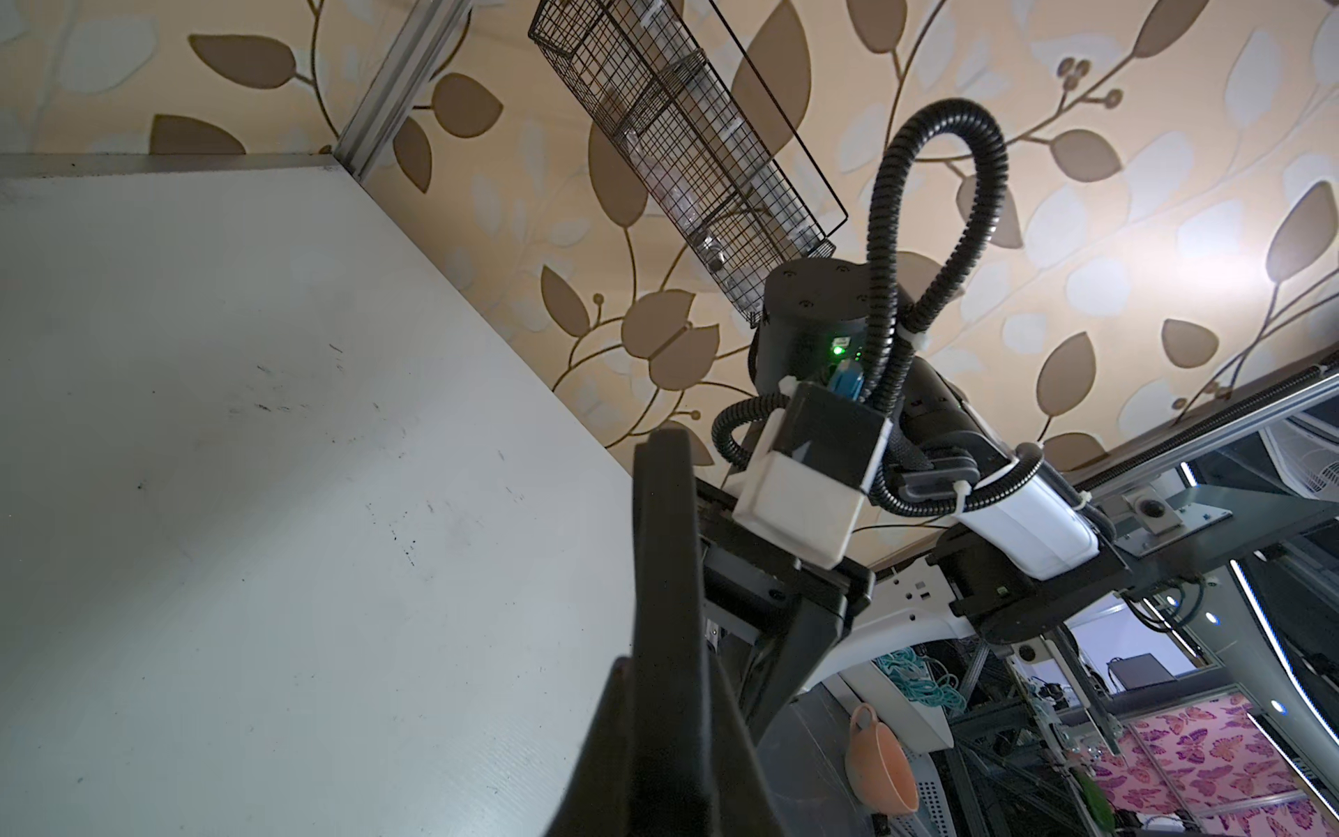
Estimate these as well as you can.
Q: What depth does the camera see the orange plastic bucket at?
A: The depth is 73.2 cm.
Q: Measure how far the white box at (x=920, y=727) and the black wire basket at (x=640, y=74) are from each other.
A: It's about 112.6 cm.
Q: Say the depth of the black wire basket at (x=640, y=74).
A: I'd estimate 54.2 cm.
